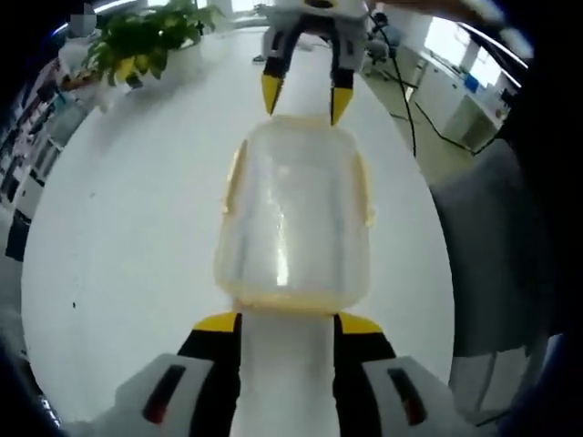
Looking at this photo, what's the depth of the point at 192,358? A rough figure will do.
approx. 6 cm

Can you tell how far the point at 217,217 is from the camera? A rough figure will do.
approx. 21 cm

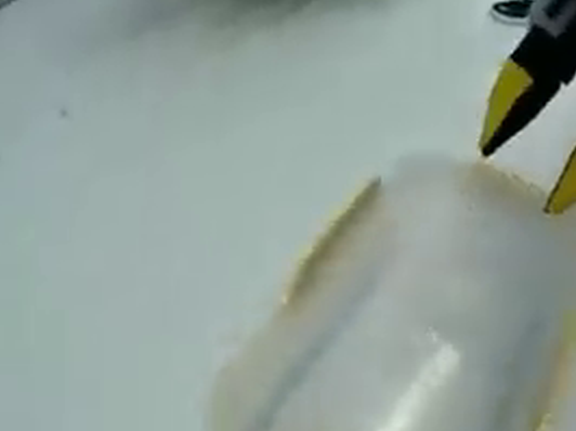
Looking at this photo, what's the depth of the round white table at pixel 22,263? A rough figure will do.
approx. 29 cm

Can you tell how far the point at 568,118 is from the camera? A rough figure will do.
approx. 38 cm

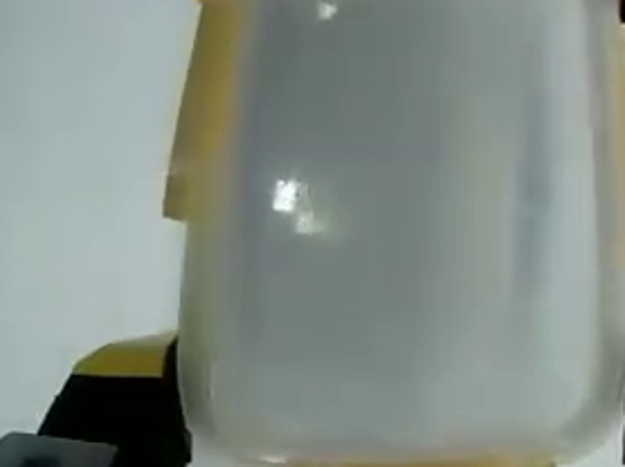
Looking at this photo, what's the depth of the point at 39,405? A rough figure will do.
approx. 16 cm

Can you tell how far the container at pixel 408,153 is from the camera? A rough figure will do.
approx. 14 cm

